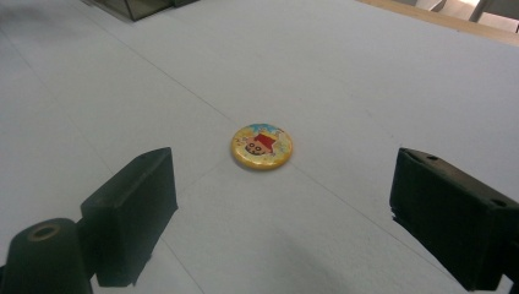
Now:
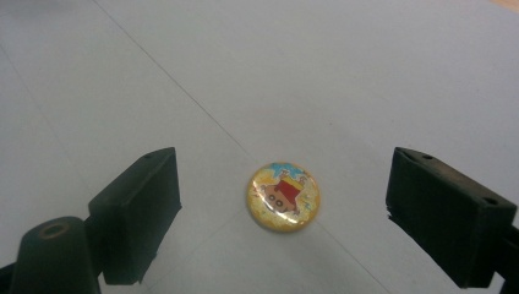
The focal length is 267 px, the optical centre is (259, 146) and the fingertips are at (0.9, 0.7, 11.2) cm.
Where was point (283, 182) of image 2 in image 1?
[261, 135]
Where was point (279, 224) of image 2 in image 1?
[258, 163]
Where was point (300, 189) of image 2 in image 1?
[275, 139]
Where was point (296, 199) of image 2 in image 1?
[273, 145]
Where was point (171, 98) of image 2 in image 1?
[168, 88]
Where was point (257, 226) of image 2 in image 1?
[238, 167]
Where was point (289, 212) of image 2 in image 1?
[266, 154]
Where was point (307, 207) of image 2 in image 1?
[282, 151]
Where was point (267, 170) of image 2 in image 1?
[248, 128]
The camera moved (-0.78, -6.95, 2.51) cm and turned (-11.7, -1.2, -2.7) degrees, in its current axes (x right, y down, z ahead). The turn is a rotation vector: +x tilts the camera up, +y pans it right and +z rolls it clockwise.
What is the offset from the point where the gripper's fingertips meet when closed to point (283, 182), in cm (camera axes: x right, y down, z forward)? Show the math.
In image 1: (261, 135)
Lens distortion: small
Without the rotation = (261, 135) rotated by (11.7, 1.2, 2.7) degrees = (269, 79)
Shift in y = 79 - 182 = -103 px
Pixels from centre = 79 - 146 = -67 px
Depth = (focal length × move down - pixels from centre × move ahead) / shift = (267 × (-6.95) - (-67) × 2.51) / (-103) = (-1855.65 - (-168.17)) / (-103) = -1687.48 / (-103) = 16.4 cm
Right of the camera = (x - centre x) × depth / focal length = (283 - 259) × 16.4 / 267 = 1.5 cm
Down from the camera = (y - centre y) × depth / focal length = (182 - 146) × 16.4 / 267 = 2.2 cm
Offset = (right, down, depth) - fingertips = (1.5, 2.2, 16.4) - (0.9, 0.7, 11.2) = (0.6, 1.5, 5.2) cm
Between the fingers? no
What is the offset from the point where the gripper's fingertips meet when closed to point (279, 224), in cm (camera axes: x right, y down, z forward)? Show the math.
In image 1: (258, 163)
Lens distortion: small
Without the rotation = (258, 163) rotated by (11.7, 1.2, 2.7) degrees = (264, 108)
Shift in y = 108 - 224 = -116 px
Pixels from centre = 108 - 146 = -38 px
Depth = (focal length × move down - pixels from centre × move ahead) / shift = (267 × (-6.95) - (-38) × 2.51) / (-116) = (-1855.65 - (-95.38)) / (-116) = -1760.27 / (-116) = 15.2 cm
Right of the camera = (x - centre x) × depth / focal length = (279 - 259) × 15.2 / 267 = 1.1 cm
Down from the camera = (y - centre y) × depth / focal length = (224 - 146) × 15.2 / 267 = 4.4 cm
Offset = (right, down, depth) - fingertips = (1.1, 4.4, 15.2) - (0.9, 0.7, 11.2) = (0.2, 3.7, 4.0) cm
Between the fingers? no
